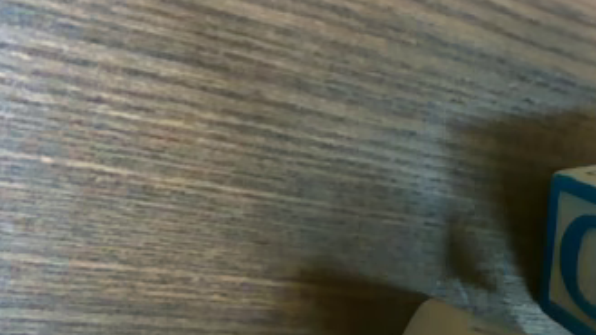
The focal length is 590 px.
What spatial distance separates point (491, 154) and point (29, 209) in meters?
0.075

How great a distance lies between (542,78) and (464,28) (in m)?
0.018

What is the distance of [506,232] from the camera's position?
10.9cm

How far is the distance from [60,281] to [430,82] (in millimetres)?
66

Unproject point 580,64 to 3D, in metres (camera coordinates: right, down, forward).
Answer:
(0.051, -0.019, 0.104)

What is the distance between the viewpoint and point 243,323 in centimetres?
9.9

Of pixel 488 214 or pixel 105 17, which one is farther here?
pixel 488 214

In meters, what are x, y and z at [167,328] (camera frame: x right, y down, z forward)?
(-0.021, 0.026, 0.096)

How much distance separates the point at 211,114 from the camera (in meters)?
0.090

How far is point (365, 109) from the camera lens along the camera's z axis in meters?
0.096

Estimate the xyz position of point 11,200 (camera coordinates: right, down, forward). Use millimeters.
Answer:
(-40, 5, 87)

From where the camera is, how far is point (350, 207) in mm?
99

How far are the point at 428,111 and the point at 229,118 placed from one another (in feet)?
0.109

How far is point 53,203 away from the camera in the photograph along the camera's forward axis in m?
0.088

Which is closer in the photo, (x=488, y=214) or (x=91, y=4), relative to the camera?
(x=91, y=4)

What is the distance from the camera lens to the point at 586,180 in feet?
0.324

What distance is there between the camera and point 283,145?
94 millimetres

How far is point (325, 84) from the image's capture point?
0.093m

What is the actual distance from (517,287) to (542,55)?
45 mm

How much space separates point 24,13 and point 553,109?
85 mm
